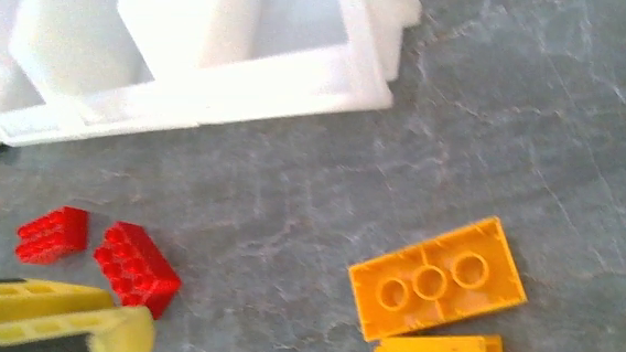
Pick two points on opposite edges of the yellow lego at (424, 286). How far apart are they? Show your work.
True size ≈ 6.3 cm
Opposite edges: (358, 309), (511, 258)
Size in pixels = √((511 − 358)² + (309 − 258)²) = 161 px
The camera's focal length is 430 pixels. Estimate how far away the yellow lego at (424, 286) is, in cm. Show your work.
Depth = focal length × true size ÷ size in pixels = 430 × 6.3 ÷ 161 = 16.8 cm
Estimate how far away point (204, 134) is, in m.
0.284
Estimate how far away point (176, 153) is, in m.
0.295
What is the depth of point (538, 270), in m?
0.168
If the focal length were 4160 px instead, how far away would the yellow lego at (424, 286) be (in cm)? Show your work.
Depth = focal length × true size ÷ size in pixels = 4160 × 6.3 ÷ 161 = 162.8 cm
